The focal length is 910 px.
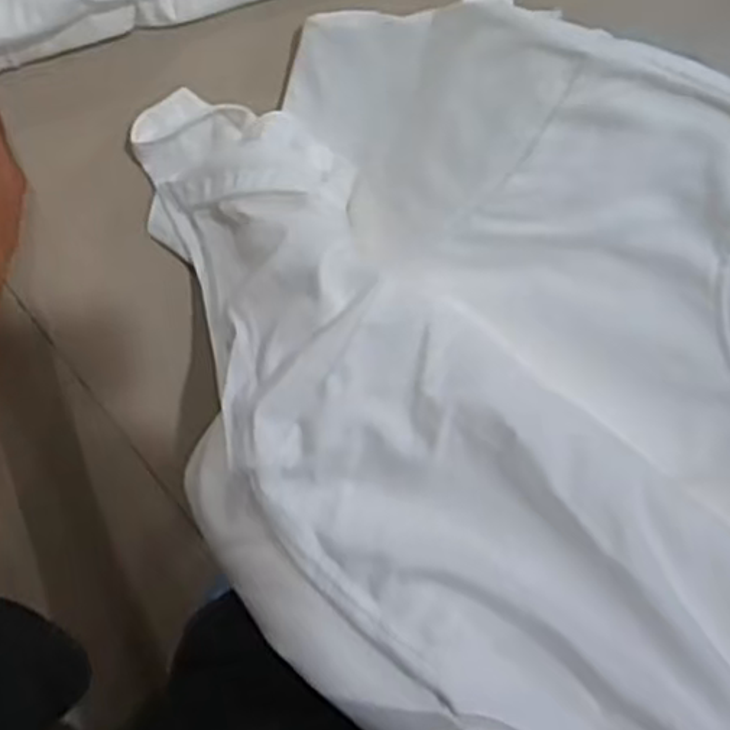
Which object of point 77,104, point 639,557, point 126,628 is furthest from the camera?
point 126,628

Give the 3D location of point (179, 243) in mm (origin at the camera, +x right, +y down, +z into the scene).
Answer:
(-115, -77, 571)

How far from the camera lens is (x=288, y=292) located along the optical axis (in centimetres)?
47.3

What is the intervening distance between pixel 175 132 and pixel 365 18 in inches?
5.38

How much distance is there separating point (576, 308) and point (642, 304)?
0.105 ft

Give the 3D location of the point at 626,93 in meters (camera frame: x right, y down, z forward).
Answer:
(0.123, -0.128, 0.420)

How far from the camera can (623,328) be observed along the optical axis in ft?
1.473

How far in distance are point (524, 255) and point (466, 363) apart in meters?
0.065

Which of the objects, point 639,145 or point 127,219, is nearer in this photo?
point 639,145

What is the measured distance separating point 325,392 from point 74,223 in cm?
23.3

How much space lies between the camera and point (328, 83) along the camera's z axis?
21.08 inches

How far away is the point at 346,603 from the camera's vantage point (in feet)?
1.436

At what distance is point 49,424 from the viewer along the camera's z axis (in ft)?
1.970

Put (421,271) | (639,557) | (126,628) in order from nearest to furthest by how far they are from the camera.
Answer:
(639,557) < (421,271) < (126,628)

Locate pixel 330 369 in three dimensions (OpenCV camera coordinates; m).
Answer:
(-0.017, 0.001, 0.443)

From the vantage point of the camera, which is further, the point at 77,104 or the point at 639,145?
the point at 77,104

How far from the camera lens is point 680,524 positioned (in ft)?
1.382

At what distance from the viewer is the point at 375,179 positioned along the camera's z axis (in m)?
0.505

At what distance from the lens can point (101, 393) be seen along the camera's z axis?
0.602 m

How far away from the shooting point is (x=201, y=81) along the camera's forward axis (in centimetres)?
56.4

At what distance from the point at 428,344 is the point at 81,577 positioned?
316 millimetres

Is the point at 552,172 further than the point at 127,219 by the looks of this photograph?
No

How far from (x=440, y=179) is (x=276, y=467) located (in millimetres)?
166
